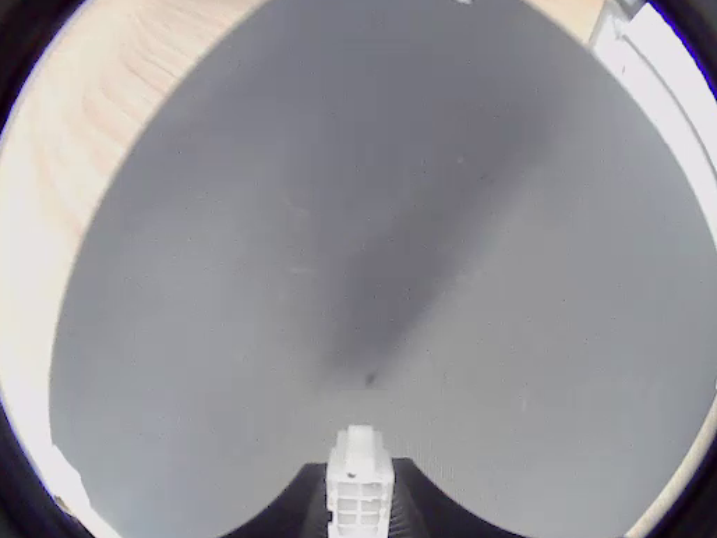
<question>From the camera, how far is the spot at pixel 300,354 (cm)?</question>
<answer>11.3 centimeters.</answer>
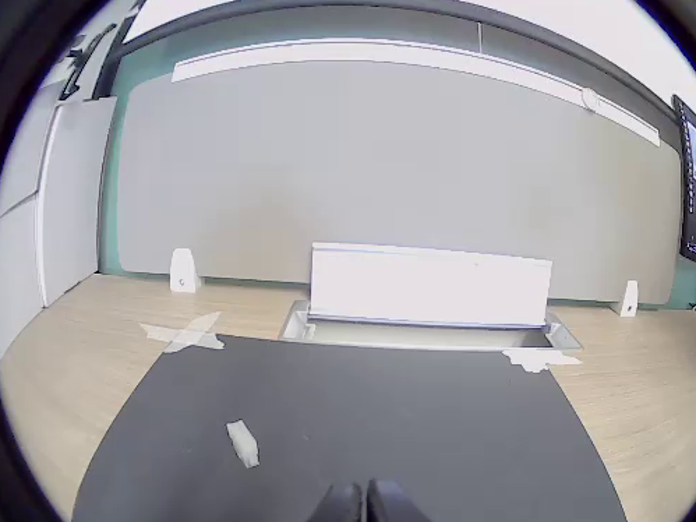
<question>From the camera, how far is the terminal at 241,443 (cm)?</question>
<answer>23.5 centimeters.</answer>
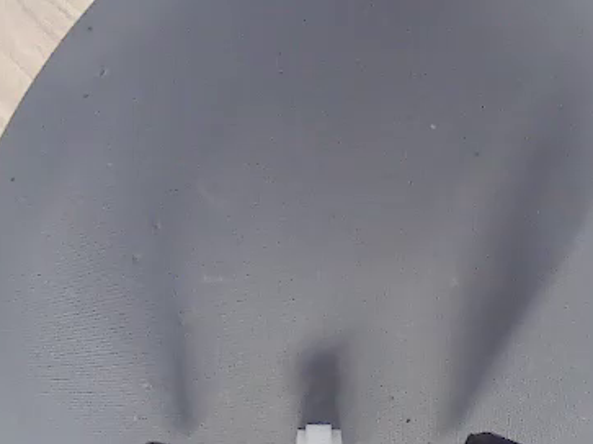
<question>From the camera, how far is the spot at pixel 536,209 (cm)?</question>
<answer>9.5 centimeters.</answer>
